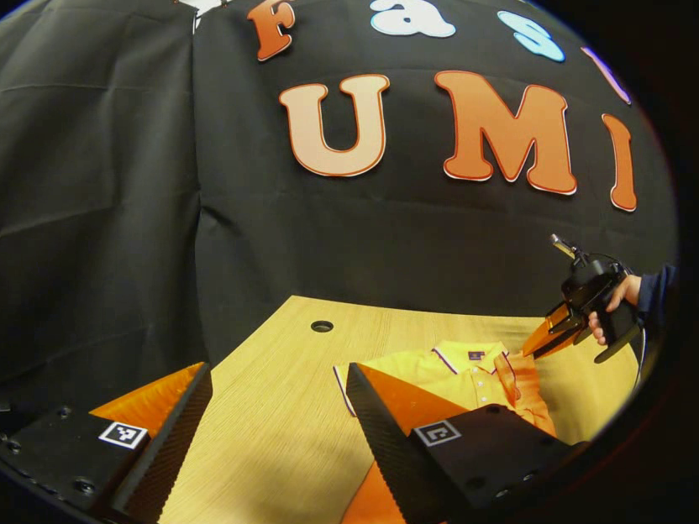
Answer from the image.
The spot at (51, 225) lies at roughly 320 mm from the camera.
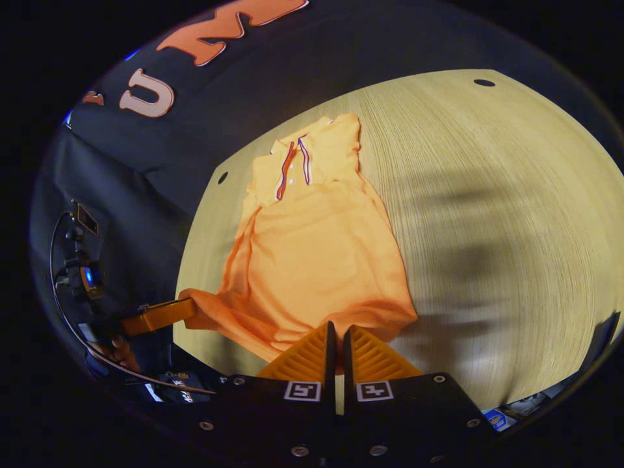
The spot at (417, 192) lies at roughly 223 mm from the camera.
